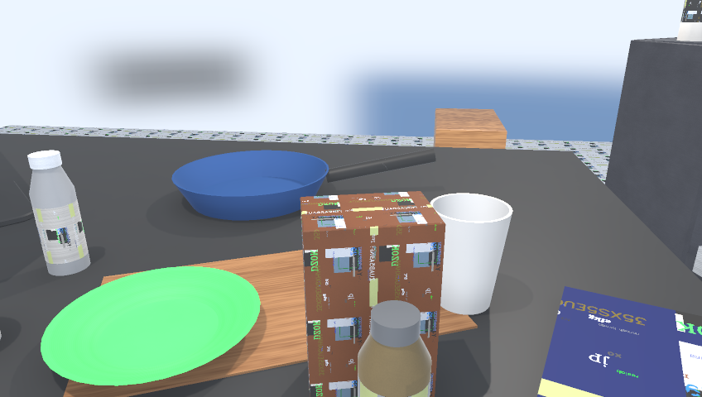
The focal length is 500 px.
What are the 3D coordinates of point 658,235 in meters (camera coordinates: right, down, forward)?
(0.700, 0.084, 1.138)

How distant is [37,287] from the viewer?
539 mm

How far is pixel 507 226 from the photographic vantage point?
1.480 feet

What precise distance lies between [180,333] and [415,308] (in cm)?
24.6

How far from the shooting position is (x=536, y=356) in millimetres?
424

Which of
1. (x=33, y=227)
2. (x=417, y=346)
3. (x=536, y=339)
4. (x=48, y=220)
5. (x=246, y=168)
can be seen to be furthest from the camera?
(x=246, y=168)

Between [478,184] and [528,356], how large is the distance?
454 mm

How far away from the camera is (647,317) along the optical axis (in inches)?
17.93

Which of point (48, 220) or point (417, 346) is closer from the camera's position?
point (417, 346)

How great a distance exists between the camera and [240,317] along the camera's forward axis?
0.455 meters

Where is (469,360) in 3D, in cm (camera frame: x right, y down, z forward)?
(10.0, 13.6, 42.1)

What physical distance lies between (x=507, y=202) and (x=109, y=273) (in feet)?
1.833

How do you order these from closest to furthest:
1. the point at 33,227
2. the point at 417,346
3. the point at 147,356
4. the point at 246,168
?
the point at 417,346
the point at 147,356
the point at 33,227
the point at 246,168

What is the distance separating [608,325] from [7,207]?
2.618 feet

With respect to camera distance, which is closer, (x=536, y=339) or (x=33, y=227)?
(x=536, y=339)

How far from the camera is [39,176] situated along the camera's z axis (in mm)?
528

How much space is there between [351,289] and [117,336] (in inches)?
9.84

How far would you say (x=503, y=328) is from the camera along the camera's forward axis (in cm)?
46.2

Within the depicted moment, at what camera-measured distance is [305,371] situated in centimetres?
40.9

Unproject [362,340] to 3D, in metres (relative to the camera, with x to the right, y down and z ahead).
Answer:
(0.008, 0.096, 0.339)

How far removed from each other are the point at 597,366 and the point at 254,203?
0.455m

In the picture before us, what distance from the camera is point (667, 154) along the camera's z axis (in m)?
1.096
